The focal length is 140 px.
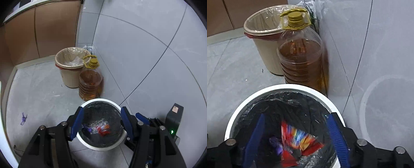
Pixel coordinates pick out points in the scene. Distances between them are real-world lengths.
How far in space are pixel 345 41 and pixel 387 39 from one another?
14.8cm

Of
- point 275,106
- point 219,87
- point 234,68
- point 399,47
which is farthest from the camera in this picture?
point 234,68

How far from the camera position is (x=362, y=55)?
0.593ft

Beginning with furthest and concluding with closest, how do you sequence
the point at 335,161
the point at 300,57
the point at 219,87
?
1. the point at 219,87
2. the point at 300,57
3. the point at 335,161

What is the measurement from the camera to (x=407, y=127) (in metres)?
0.090

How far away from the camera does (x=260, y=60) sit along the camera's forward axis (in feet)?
2.503

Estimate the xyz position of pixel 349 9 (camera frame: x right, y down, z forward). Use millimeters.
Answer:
(67, -120, 197)

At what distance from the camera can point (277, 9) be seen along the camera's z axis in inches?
23.36

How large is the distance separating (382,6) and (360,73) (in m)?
0.110

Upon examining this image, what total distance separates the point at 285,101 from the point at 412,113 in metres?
0.279

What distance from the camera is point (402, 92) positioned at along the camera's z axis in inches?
3.89

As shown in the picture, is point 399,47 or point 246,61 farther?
point 246,61

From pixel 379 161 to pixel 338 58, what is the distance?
0.285 m

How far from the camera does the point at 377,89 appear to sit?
147mm

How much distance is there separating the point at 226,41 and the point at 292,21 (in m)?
0.872

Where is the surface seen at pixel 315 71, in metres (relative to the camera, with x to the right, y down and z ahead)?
(0.018, -0.044, 0.469)

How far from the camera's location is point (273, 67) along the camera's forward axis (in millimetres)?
627

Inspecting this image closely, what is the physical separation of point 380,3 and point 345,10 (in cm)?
12.1

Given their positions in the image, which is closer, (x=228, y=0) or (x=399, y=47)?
(x=399, y=47)

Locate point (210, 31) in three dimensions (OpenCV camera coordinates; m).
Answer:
(-0.802, -0.424, 0.845)

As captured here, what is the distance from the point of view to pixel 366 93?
0.592 ft

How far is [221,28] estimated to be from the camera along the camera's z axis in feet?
2.761
